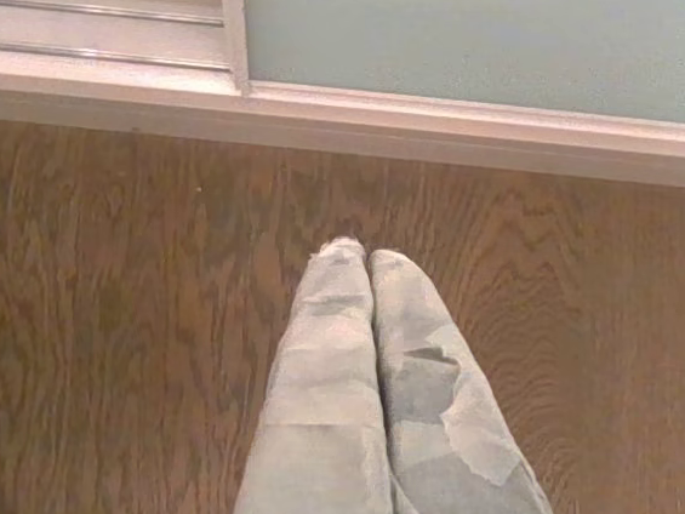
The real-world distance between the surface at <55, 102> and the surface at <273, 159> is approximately 19 centimetres.
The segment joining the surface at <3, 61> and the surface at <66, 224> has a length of 14 centimetres.
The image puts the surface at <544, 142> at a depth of 66 centimetres.
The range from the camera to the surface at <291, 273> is 67 centimetres.
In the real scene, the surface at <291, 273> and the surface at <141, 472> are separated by 21 centimetres, point to point.
